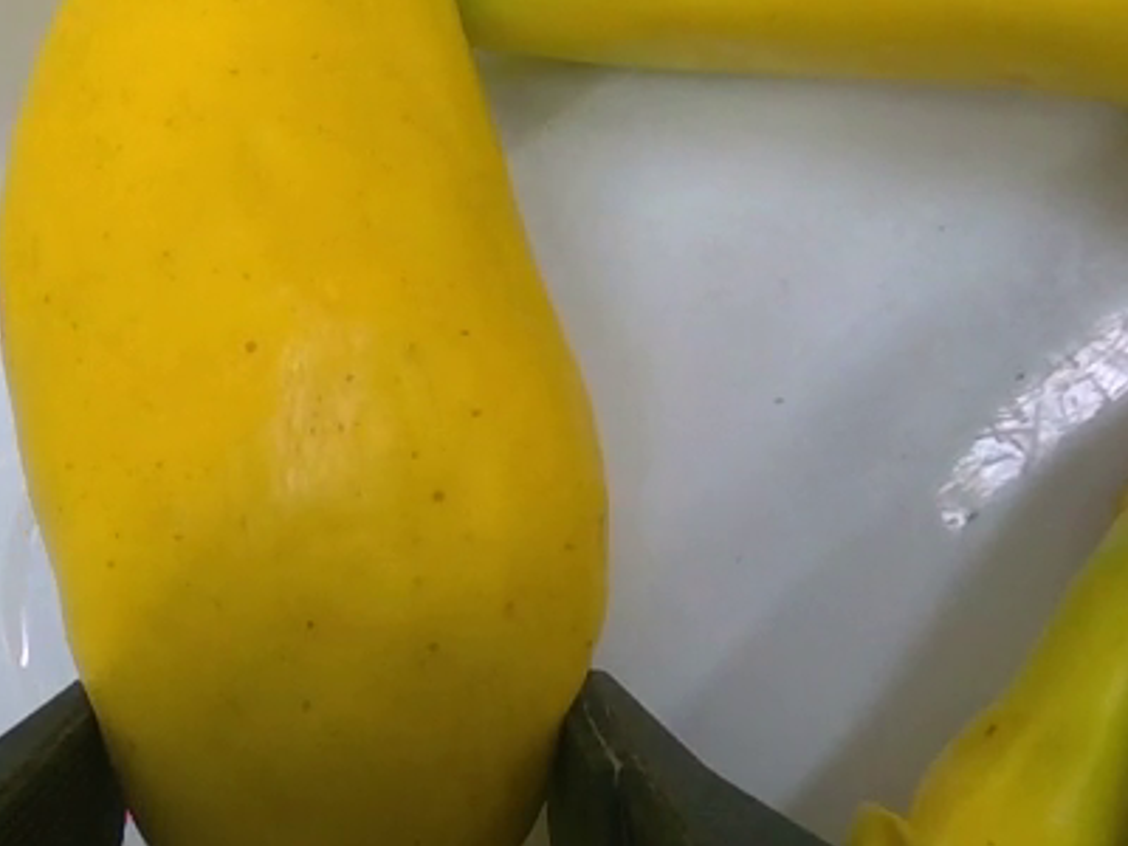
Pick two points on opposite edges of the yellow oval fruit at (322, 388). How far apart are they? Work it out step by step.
Real span ~ 5.6 cm
Endpoints: (25, 470), (556, 324)
Span in the image = sqrt((556 - 25)**2 + (470 - 324)**2) = 551 px
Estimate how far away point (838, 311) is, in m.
0.146
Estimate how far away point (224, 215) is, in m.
0.114
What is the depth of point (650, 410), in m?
0.152
